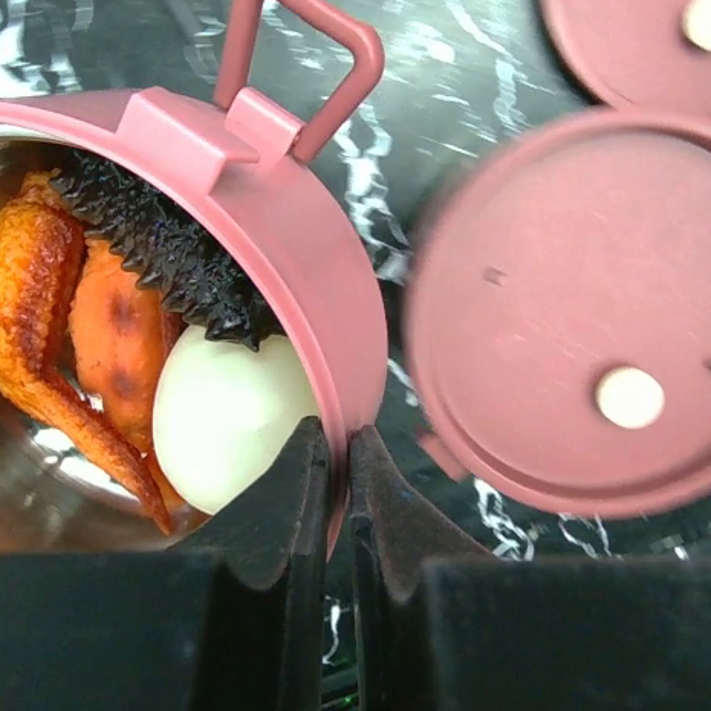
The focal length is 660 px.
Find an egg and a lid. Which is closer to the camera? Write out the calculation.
Egg: pixel (233, 401), depth ≈ 15.5 cm
Lid: pixel (620, 305), depth ≈ 23.3 cm
Comparison: 15.5 < 23.3
Closer to the camera: egg
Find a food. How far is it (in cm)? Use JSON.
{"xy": [34, 243], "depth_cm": 17.0}
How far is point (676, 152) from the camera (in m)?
0.216
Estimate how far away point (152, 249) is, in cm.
15.2
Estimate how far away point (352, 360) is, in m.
0.143
